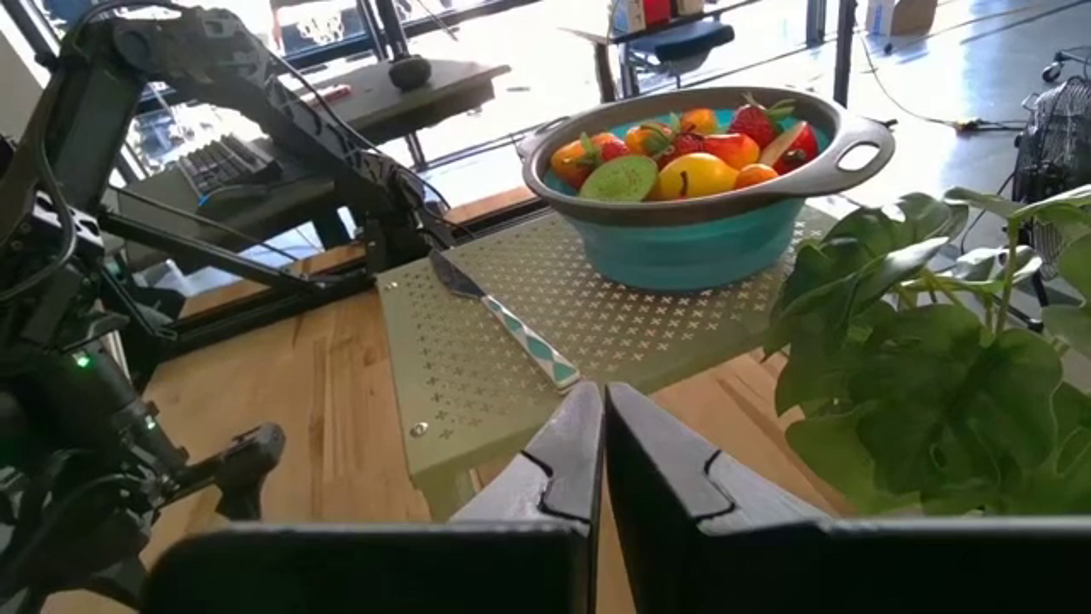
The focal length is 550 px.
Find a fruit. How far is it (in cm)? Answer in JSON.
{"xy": [756, 120], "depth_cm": 36.2}
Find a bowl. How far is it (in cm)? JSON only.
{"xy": [691, 244], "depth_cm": 30.1}
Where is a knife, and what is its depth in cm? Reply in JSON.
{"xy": [554, 365], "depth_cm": 30.3}
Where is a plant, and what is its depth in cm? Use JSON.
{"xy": [945, 425], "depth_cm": 20.5}
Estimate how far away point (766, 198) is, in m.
0.27
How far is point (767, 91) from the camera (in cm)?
38.9
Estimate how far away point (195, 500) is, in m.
0.50
